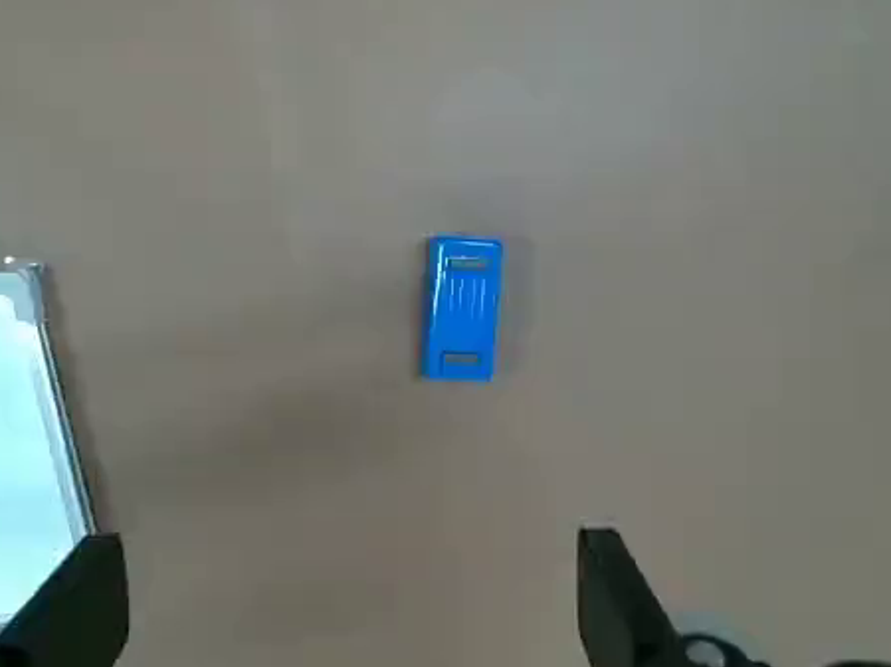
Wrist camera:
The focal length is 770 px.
To face the bright blue rectangular eraser at [466, 264] head-on, the hand should translate 6 centimeters to the right and 1 centimeter up.
The forward distance from the fingertips along the gripper's pointing direction to the bright blue rectangular eraser at [466, 264] is 41 centimeters.
